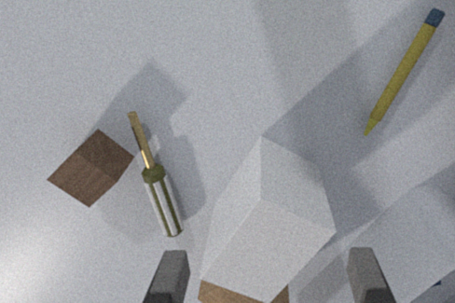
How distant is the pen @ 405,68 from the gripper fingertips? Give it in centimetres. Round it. 16 centimetres
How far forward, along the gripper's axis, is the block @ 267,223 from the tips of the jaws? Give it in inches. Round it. 2 inches
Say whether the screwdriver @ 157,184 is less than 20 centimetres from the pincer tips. yes
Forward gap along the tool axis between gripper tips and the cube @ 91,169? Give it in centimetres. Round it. 9 centimetres
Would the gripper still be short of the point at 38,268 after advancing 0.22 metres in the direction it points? no
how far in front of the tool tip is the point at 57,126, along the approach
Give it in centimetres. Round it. 13 centimetres
